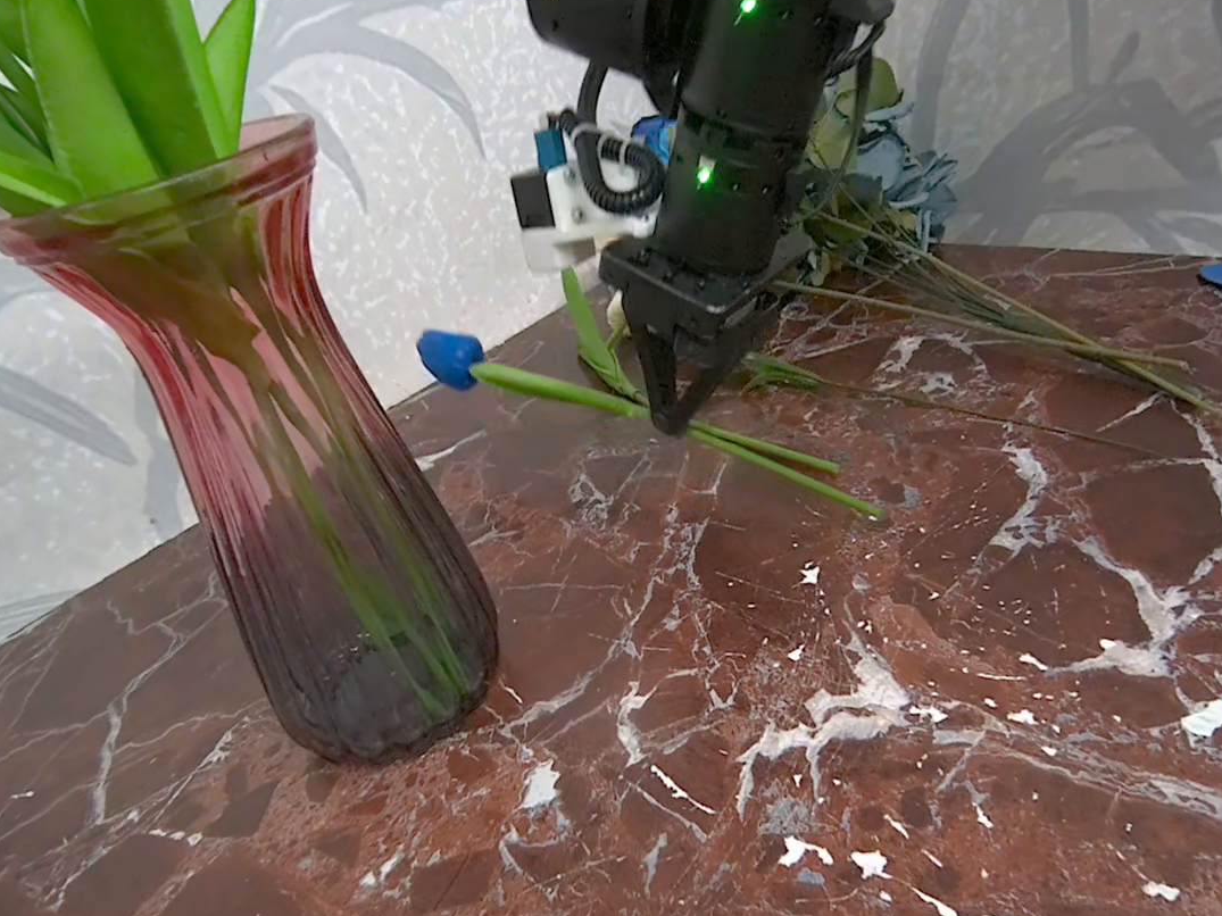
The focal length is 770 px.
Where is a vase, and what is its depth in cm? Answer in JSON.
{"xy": [359, 599], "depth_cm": 29.1}
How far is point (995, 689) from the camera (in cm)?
29.5
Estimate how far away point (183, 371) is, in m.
0.246
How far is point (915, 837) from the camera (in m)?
0.257
